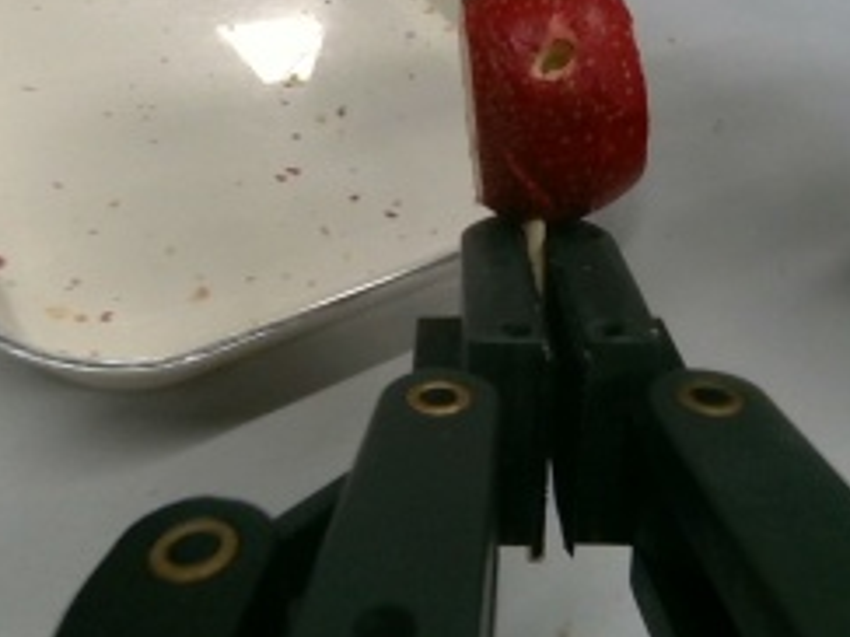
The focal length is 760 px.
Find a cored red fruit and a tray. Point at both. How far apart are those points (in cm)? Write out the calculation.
Cored red fruit: pixel (557, 85), depth ≈ 8.7 cm
Tray: pixel (159, 50), depth ≈ 18.2 cm
Offset in the image plane ≈ 8.7 cm
Depth offset = 18.2 − 8.7 = 9.5 cm
Straight-line distance = √(offset in the image plane² + depth offset²) = √(8.7² + 9.5²) = 12.9 cm
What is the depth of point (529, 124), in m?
0.089
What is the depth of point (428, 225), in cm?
16.9
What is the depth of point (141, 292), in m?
0.138
